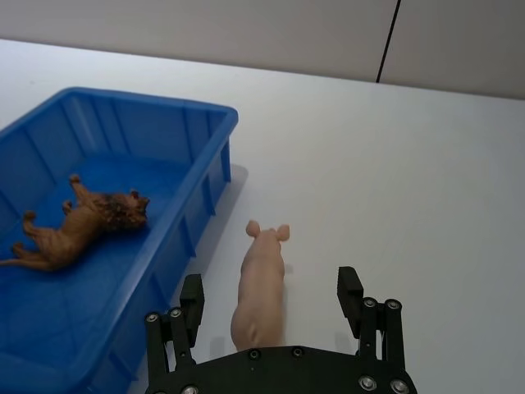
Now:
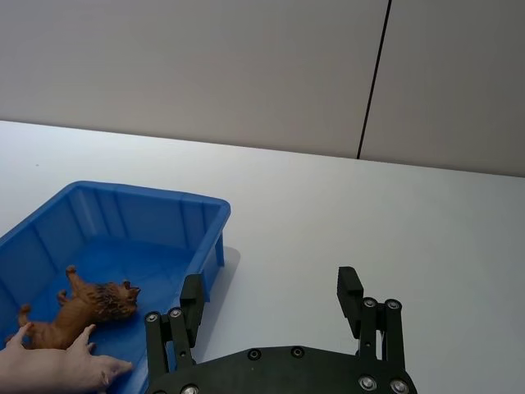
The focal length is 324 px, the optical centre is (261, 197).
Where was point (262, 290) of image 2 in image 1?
[271, 206]
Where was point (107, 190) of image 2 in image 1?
[103, 97]
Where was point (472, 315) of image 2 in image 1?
[491, 233]
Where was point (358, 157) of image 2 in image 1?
[377, 80]
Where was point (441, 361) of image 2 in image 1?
[456, 274]
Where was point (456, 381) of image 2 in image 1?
[470, 292]
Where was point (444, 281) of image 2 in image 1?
[463, 202]
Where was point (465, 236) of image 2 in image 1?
[488, 159]
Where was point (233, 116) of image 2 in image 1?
[240, 32]
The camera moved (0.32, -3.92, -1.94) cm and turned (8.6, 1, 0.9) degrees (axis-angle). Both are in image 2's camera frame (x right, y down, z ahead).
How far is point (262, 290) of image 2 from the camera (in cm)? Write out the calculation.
In image 1: (271, 206)
Lens distortion: small
Corrected for the turn = (271, 206) rotated by (-8.6, -1, -0.9) degrees = (266, 255)
Parallax in y = 255 - 290 = -35 px
Pixels from centre = 255 - 197 = 58 px
Depth = (focal length · move down - pixels from centre · move ahead) / parallax = (324 · (-3.92) - 58 · (-1.94)) / (-35) = (-1270.08 - (-112.52)) / (-35) = -1157.56 / (-35) = 33.1 cm
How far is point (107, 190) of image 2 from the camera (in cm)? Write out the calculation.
In image 1: (103, 97)
Lens distortion: small
Corrected for the turn = (103, 97) rotated by (-8.6, -1, -0.9) degrees = (100, 150)
Parallax in y = 150 - 190 = -40 px
Pixels from centre = 150 - 197 = -47 px
Depth = (focal length · move down - pixels from centre · move ahead) / parallax = (324 · (-3.92) - (-47) · (-1.94)) / (-40) = (-1270.08 - 91.18) / (-40) = -1361.26 / (-40) = 34.0 cm
